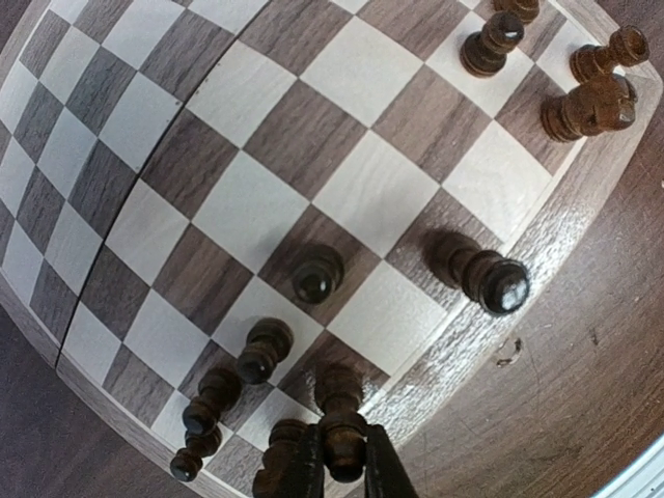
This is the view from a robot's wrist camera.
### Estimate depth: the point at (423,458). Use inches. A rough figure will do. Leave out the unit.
6

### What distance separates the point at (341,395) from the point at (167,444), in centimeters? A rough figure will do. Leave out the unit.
9

